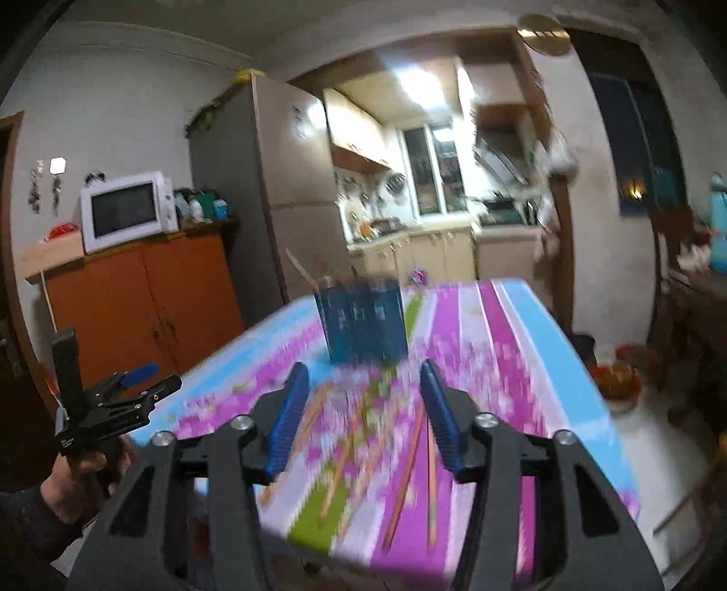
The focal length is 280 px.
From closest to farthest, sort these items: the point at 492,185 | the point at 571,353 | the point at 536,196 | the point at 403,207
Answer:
1. the point at 571,353
2. the point at 536,196
3. the point at 492,185
4. the point at 403,207

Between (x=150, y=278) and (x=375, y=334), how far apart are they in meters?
0.88

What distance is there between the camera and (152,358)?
777mm

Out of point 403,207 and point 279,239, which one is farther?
point 403,207

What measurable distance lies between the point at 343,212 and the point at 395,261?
0.81m

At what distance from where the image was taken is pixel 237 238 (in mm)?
1195

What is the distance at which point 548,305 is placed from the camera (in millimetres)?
1612

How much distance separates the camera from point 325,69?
1.37 metres

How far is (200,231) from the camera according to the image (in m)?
1.00

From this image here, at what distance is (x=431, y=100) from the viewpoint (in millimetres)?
2550

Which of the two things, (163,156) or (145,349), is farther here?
(163,156)

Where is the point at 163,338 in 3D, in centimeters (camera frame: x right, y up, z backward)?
(-74.5, -14.2, -82.8)

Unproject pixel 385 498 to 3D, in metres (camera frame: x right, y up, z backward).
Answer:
(0.019, -0.185, -0.213)

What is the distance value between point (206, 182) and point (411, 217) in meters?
2.85

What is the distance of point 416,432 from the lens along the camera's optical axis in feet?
0.96

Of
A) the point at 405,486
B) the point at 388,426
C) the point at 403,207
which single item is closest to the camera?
the point at 405,486

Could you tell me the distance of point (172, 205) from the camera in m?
0.90

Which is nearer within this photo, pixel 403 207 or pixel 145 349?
pixel 145 349

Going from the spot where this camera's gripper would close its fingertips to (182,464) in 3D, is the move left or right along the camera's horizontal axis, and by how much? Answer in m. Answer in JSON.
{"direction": "left", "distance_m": 0.058}

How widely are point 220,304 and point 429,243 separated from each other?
261.5 centimetres

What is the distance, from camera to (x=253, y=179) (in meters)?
1.06

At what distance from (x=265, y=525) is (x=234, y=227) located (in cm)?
125.7

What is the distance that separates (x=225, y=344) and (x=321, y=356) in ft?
2.58

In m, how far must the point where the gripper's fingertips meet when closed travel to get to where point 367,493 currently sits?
0.17

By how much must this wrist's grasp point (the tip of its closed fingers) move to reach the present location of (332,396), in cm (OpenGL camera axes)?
(-5.0, -10.6, -26.9)

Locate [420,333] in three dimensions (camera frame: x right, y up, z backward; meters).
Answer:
(0.114, -0.066, -0.558)

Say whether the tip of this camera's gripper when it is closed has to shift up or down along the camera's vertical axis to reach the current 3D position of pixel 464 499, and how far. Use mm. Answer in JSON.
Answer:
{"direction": "down", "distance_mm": 141}
